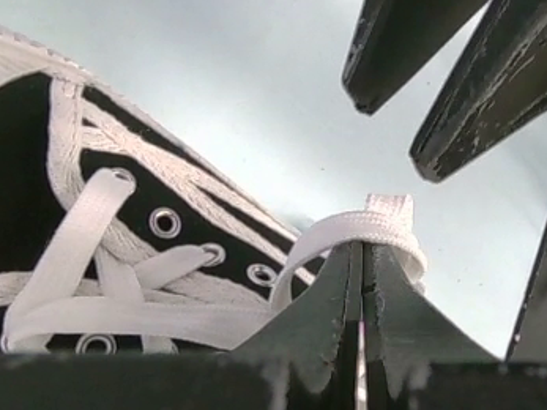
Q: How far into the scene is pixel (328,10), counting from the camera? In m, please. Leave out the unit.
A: 0.274
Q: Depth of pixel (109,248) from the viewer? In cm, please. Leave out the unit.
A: 16.0
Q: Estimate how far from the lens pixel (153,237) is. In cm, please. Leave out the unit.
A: 16.7
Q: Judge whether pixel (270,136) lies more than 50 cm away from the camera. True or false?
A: false
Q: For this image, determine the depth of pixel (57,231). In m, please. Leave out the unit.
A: 0.154
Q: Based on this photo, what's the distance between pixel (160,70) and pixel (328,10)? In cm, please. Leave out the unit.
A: 9.0
